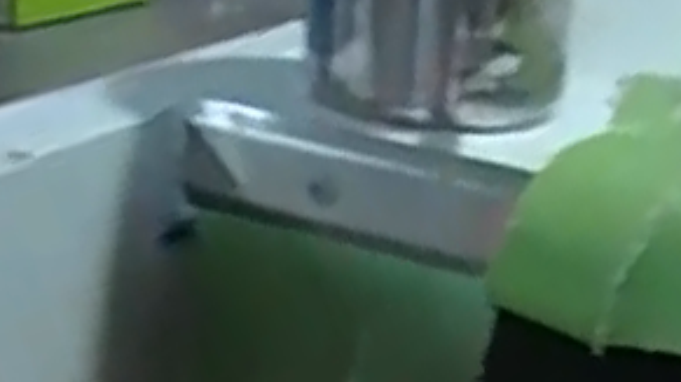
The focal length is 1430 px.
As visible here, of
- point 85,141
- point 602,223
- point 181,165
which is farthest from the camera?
point 181,165

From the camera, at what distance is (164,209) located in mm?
459

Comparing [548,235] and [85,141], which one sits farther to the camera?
[85,141]

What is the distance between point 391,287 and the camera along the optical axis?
1.432 feet

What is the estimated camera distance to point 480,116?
439mm

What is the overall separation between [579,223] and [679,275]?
3.1 cm

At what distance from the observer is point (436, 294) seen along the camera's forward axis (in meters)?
0.417

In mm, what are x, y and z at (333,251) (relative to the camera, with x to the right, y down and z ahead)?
(-2, 19, 446)

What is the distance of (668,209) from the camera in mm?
373

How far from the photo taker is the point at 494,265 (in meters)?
0.392

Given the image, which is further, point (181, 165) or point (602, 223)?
point (181, 165)

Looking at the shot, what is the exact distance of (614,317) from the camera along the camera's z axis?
379 mm

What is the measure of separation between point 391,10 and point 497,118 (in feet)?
0.164

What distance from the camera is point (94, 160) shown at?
1.397ft

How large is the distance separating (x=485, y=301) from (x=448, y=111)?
0.065 meters

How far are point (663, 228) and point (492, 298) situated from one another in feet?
0.180

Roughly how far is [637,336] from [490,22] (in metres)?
0.099

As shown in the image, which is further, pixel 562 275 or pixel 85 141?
pixel 85 141

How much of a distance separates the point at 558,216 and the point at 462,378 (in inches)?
2.53

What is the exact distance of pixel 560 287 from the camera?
1.242ft

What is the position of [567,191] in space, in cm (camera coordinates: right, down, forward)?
(6.0, 0.0, 37.8)

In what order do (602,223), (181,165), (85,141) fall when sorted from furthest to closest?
(181,165) → (85,141) → (602,223)

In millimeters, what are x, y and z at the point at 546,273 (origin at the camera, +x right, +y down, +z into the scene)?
(55, 22, 379)
